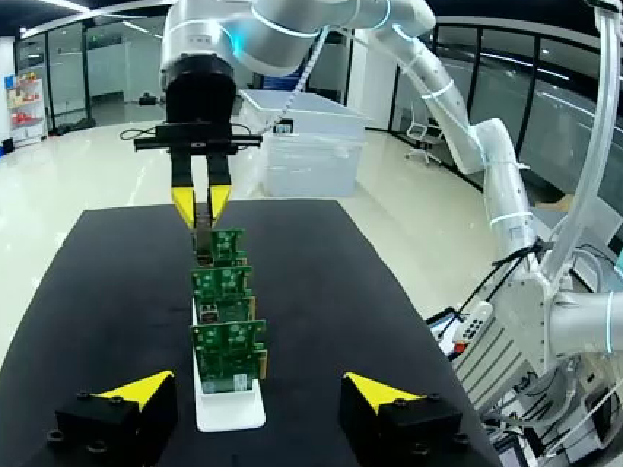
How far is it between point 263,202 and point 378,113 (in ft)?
17.028

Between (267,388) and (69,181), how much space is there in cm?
352.1

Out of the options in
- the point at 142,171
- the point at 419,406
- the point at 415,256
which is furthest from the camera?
the point at 142,171

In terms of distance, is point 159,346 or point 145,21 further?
point 145,21

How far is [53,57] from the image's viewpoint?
11.279ft

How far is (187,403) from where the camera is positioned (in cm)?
30.5

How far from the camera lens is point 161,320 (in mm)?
409

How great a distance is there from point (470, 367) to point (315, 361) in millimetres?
565

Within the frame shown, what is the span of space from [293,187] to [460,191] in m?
2.631

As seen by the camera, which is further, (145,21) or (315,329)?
(145,21)

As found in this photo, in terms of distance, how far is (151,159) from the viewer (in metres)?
3.269

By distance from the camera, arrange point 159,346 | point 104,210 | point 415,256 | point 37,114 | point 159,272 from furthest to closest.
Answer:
point 37,114 → point 415,256 → point 104,210 → point 159,272 → point 159,346

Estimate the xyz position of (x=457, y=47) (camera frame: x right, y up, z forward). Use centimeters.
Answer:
(248.4, 305.9, 394.9)

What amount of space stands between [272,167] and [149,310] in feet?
7.072

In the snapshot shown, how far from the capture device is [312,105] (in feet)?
8.876

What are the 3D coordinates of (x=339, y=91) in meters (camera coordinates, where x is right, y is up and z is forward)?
(0.581, 2.647, 5.289)

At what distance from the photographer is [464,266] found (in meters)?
2.303

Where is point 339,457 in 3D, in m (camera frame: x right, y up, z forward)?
(0.041, -0.249, 0.279)

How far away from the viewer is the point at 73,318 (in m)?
0.365

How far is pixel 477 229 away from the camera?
2.989 meters

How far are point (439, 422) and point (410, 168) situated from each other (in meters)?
4.676

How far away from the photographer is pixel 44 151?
11.542ft

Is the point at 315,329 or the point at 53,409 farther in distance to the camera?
the point at 315,329
